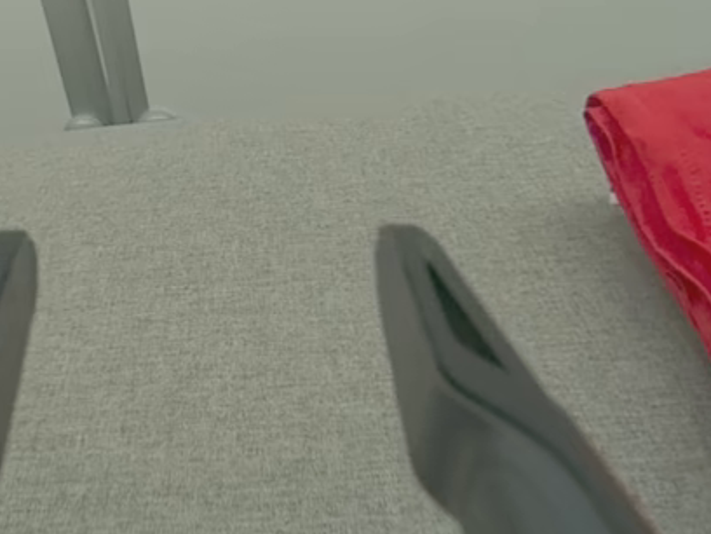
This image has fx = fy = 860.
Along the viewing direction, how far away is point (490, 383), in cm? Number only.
8.8
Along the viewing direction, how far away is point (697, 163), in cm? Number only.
28.5
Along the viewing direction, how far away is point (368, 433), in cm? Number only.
25.9
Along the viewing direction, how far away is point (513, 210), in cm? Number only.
34.9
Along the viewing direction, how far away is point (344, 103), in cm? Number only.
44.8
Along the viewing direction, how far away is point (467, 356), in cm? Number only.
9.1
